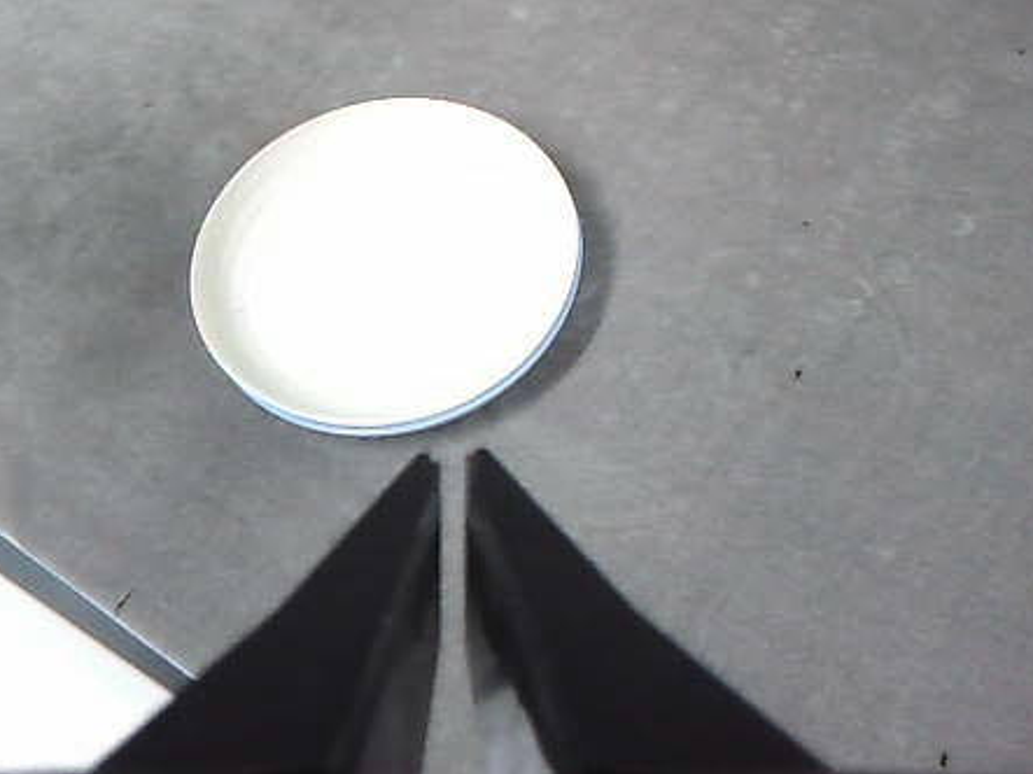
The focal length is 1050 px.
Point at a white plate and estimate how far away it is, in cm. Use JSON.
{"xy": [385, 262], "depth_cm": 55.7}
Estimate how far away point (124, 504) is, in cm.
51.7
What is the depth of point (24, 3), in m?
0.76
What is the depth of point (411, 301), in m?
0.54
